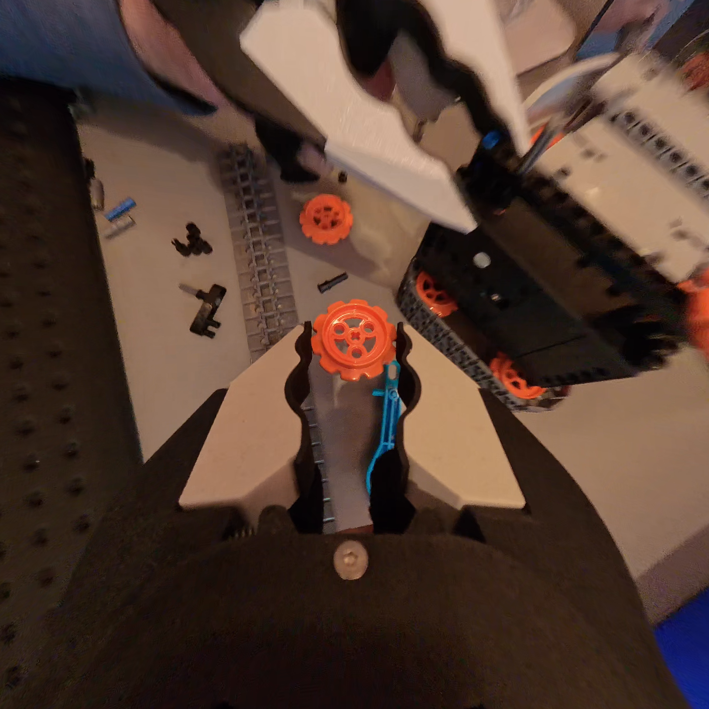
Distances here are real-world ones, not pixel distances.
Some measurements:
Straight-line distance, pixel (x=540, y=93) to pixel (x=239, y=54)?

Best guess: 11.6 cm.

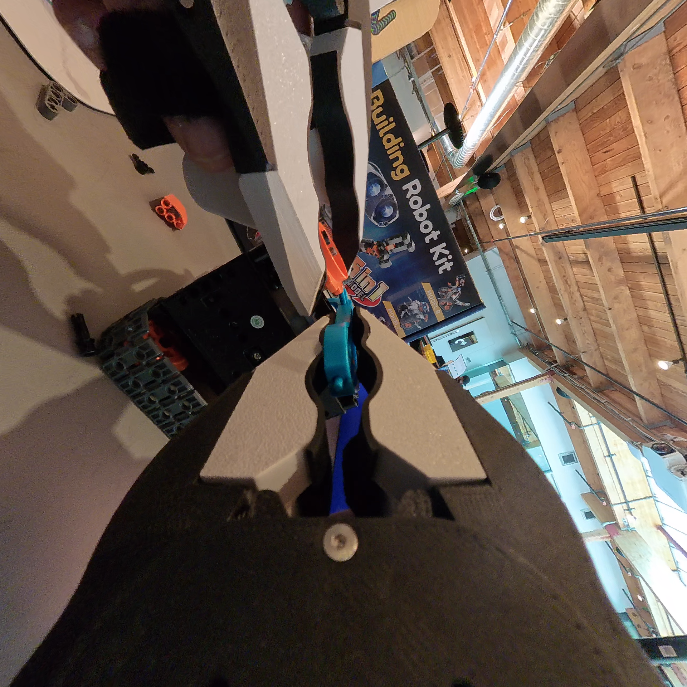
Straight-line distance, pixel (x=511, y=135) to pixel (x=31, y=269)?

Best guess: 457.7 cm.

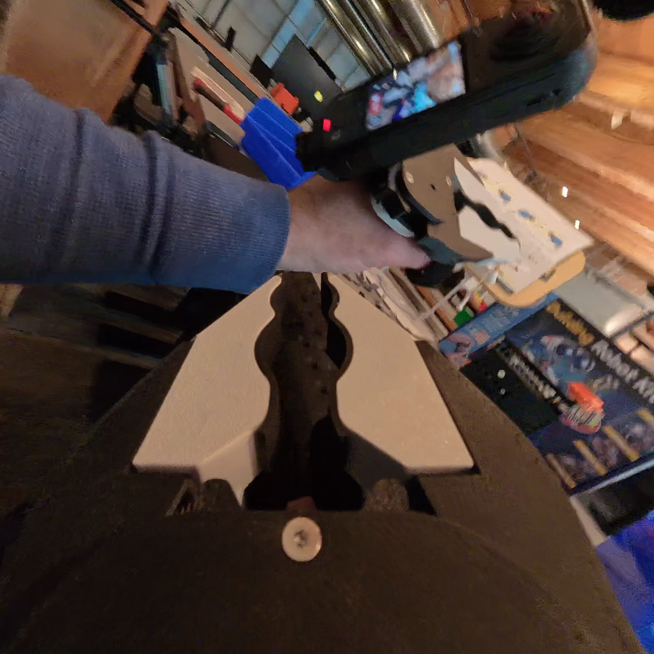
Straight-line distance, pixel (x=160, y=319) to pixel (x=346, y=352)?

Best guess: 126.2 cm.

